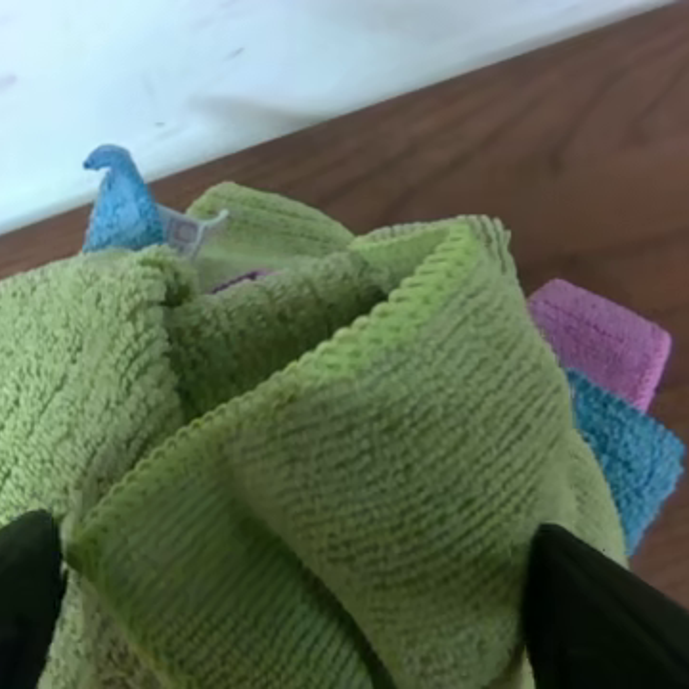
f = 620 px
### Which side edge of the image, left or right, would the bright blue cloth at (x=626, y=456) reach first if pushed sideways along the shortest route out?
[1] left [2] right
2

### Stitching this image onto the right end of a panorama, would the bright blue cloth at (x=626, y=456) sit nearer the stitch line than the far edge?
[1] no [2] yes
1

